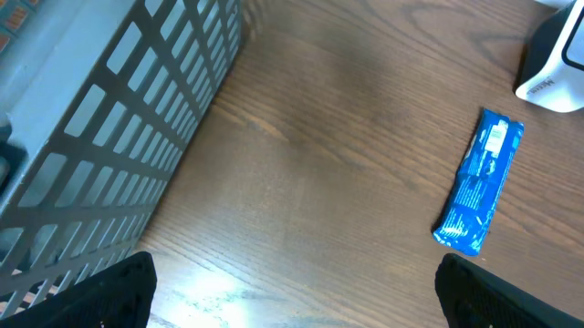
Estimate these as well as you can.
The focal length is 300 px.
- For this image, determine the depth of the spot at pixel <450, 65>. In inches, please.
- 16.7 inches.
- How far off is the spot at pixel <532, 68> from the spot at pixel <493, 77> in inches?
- 1.8 inches.
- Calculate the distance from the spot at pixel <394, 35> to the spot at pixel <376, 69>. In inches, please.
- 2.4 inches.
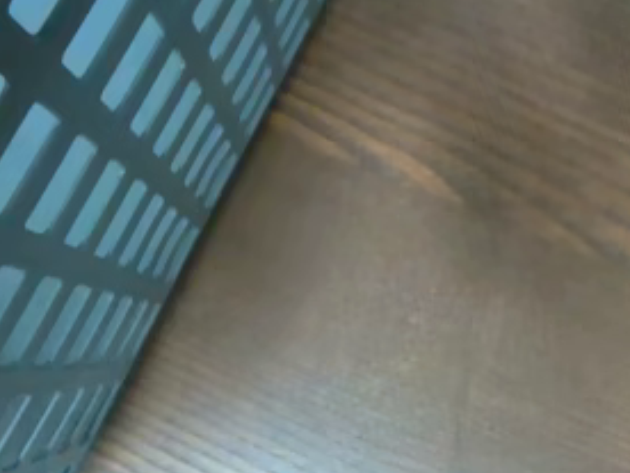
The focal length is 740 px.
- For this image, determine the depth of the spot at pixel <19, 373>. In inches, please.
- 9.3 inches.
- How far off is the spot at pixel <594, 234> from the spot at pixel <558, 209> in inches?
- 0.9 inches.
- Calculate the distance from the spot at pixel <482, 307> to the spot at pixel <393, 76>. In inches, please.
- 5.2 inches.
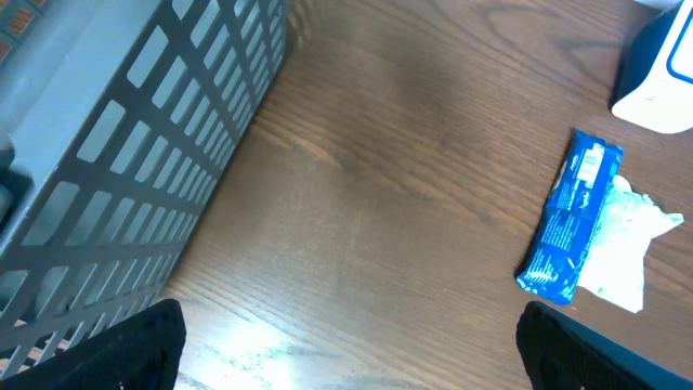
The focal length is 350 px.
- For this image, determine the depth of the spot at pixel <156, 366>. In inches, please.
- 3.4 inches.
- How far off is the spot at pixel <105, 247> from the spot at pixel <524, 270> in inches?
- 14.6 inches.
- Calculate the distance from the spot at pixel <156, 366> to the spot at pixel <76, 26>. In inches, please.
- 16.0 inches.
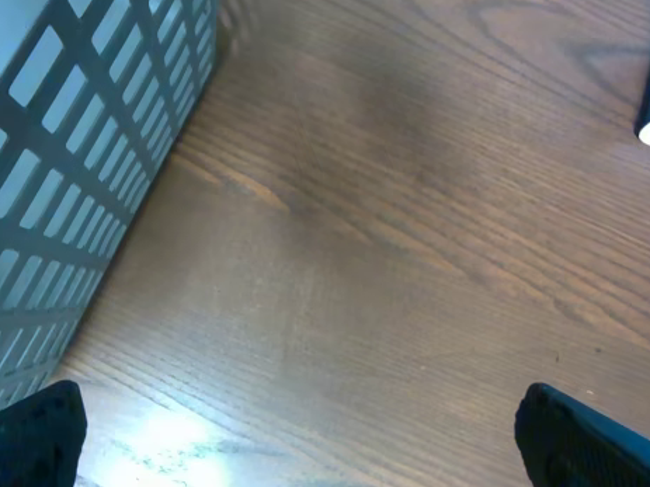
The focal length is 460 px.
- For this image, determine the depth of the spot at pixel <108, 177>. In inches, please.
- 9.4 inches.
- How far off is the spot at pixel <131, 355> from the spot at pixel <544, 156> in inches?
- 15.6 inches.
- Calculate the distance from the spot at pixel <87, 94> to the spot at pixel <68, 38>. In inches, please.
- 1.3 inches.
